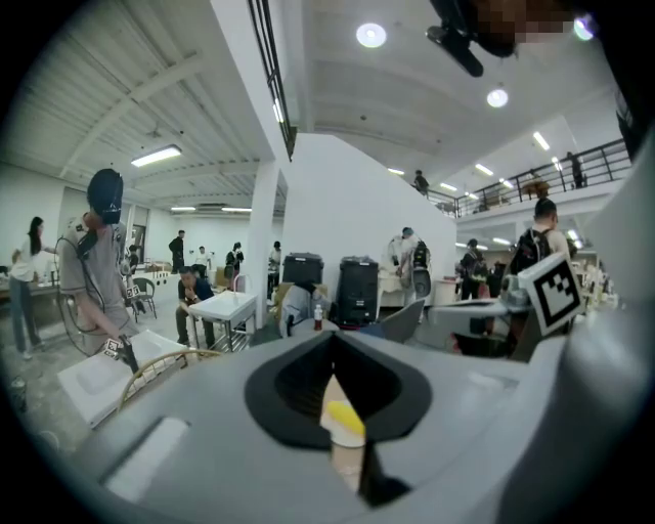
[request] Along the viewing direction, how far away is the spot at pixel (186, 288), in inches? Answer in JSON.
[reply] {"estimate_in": 53.7}
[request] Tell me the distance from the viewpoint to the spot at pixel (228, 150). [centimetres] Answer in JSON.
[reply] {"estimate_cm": 187.1}
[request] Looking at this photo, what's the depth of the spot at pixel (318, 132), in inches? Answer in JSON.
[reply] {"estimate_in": 212.5}
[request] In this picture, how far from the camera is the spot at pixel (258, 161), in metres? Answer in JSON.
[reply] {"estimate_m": 2.246}
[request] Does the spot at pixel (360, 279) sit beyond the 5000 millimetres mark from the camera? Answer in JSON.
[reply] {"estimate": false}
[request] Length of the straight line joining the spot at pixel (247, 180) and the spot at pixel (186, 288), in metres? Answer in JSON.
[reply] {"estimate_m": 2.555}
